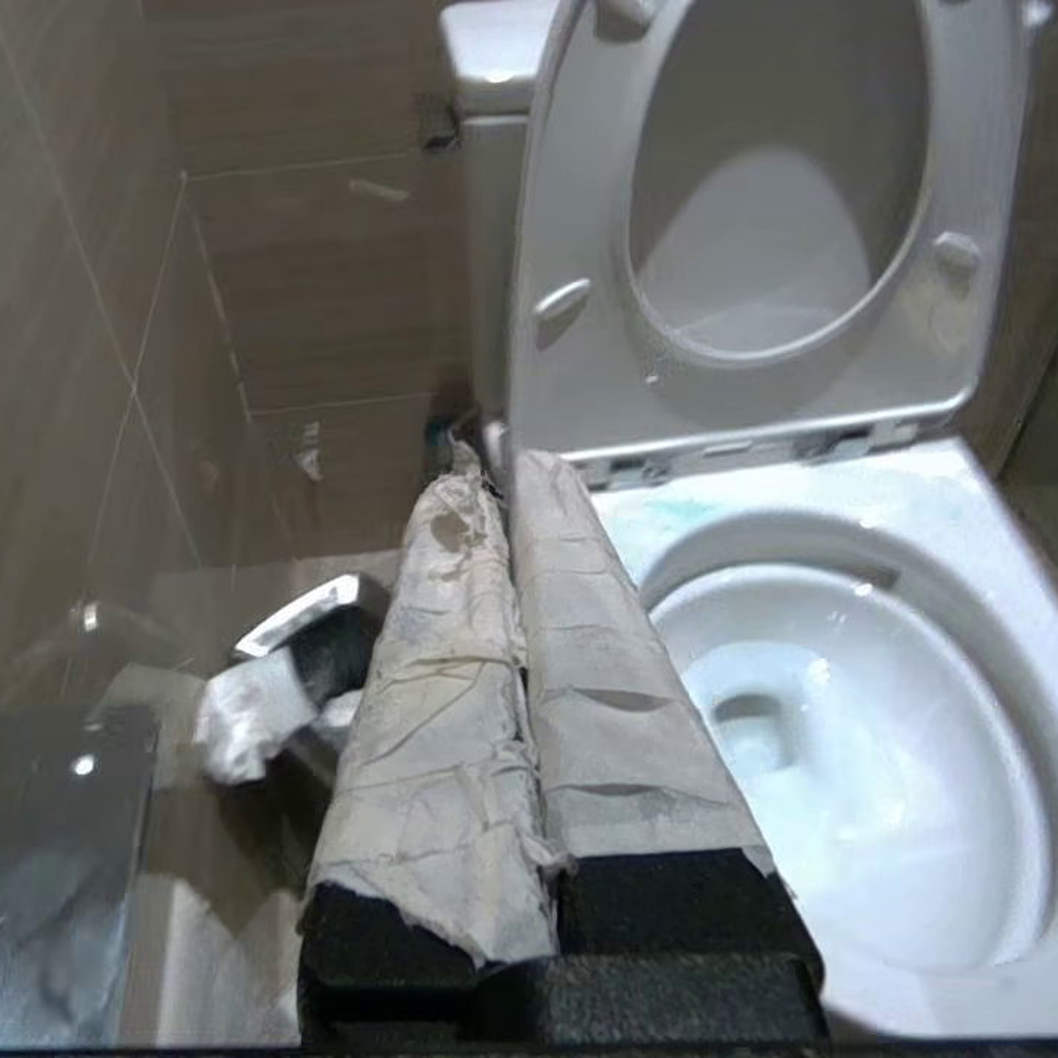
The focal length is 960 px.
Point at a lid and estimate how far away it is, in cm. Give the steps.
Location: (776, 137)
Opposite edges: (519, 236), (1005, 236)
Apparent span = 1005 - 519 = 486 px
Real span ~ 37.5 cm
Depth = focal length * real span / apparent span = 960 * 37.5 / 486 = 74.1 cm
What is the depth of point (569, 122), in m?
0.65
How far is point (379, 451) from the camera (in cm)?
129.0
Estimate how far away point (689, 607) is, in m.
0.84
